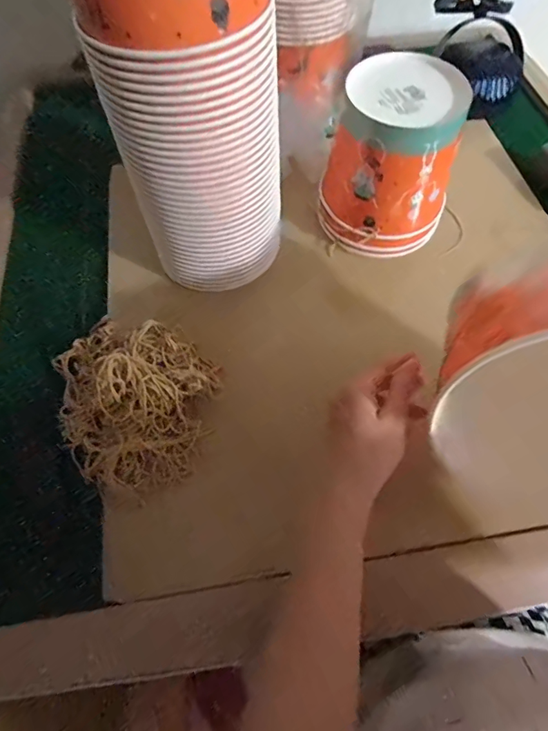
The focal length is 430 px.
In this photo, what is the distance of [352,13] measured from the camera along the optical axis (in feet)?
1.883

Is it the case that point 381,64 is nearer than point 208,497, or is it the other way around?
point 208,497

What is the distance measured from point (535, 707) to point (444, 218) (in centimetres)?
52.7

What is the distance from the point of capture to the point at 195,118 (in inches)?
16.33

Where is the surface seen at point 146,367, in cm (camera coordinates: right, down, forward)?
(-13.0, 0.2, 44.5)

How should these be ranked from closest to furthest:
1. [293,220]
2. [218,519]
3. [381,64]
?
[218,519]
[381,64]
[293,220]

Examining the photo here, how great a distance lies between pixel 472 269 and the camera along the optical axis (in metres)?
0.568

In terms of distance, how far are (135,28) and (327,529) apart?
44.8cm

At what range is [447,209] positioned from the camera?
594mm

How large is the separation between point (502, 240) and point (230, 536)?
51.2cm

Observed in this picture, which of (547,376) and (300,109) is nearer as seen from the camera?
(547,376)

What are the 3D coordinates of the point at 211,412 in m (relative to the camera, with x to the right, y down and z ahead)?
(-0.066, 0.049, 0.457)

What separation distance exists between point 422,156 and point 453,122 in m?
0.040

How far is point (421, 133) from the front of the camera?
435 mm

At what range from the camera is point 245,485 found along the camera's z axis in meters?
0.448

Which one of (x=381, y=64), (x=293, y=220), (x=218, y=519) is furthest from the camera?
(x=293, y=220)

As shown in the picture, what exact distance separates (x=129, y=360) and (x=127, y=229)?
223mm

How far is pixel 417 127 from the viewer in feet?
1.428

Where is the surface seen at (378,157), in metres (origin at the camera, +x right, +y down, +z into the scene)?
(0.109, -0.218, 0.455)

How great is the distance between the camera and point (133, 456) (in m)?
0.423

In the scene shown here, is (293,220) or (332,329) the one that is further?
(293,220)

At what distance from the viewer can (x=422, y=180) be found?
0.476 metres

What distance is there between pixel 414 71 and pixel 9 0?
0.742 m
